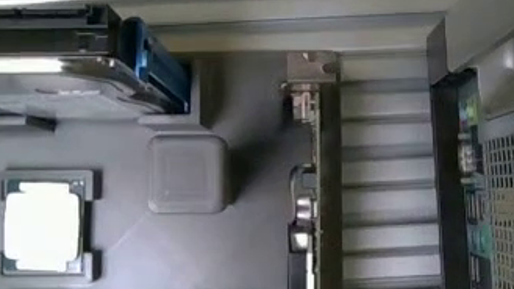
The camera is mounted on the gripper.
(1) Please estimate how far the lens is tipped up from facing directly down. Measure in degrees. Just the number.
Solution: 6
